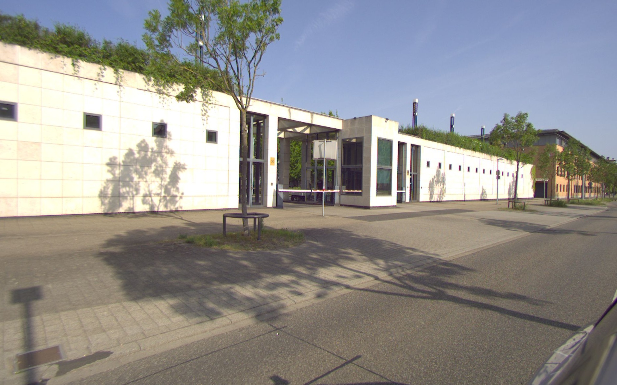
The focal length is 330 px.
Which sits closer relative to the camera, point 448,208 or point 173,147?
point 173,147

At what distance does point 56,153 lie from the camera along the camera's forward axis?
11252 millimetres

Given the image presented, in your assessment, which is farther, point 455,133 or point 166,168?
point 455,133

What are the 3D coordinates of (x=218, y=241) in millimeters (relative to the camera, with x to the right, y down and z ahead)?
(-2218, 1148, 8000)

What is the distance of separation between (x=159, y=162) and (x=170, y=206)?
1896 mm

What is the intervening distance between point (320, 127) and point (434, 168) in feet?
45.0

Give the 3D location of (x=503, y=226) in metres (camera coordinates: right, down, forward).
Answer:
(8.14, 1.37, 13.91)

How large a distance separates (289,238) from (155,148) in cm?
811

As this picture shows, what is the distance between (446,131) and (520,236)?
2436cm

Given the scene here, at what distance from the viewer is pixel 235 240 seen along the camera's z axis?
8.24 metres

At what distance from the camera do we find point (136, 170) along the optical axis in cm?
1303

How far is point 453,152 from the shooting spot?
1321 inches

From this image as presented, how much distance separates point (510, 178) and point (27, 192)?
52200 millimetres

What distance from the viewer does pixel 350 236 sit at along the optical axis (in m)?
9.58

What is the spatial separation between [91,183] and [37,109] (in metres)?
2.86

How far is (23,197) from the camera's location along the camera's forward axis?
1067cm

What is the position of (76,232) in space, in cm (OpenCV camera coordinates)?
(-619, 102, 861)

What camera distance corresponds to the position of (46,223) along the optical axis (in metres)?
9.75

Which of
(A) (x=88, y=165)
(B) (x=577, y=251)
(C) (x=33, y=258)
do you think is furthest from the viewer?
(A) (x=88, y=165)

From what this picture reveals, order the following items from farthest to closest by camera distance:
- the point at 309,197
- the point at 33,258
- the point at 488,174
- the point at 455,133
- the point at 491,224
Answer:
the point at 488,174 > the point at 455,133 > the point at 309,197 > the point at 491,224 > the point at 33,258

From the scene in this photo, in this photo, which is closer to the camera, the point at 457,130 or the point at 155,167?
the point at 155,167

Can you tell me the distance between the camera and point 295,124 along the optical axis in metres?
20.5

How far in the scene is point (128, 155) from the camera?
1282 cm
